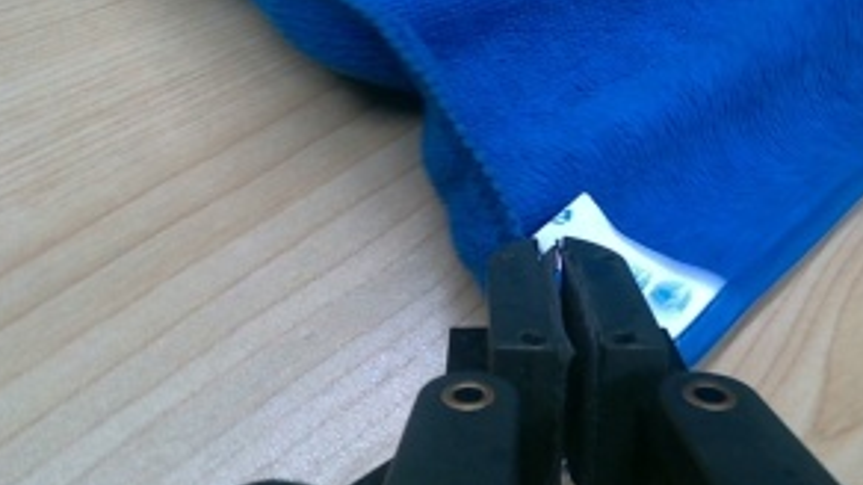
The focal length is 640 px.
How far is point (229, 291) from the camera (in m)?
0.130
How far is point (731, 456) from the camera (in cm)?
6.2
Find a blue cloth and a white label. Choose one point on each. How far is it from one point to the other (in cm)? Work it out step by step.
Blue cloth: pixel (696, 60), depth ≈ 16.0 cm
White label: pixel (678, 285), depth ≈ 11.8 cm
Gap in the image plane ≈ 5.7 cm
Depth gap = 16.0 - 11.8 = 4.2 cm
Total distance = √(gap in the image plane² + depth gap²) = √(5.7² + 4.2²) = 7.1 cm
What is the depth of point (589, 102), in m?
0.149
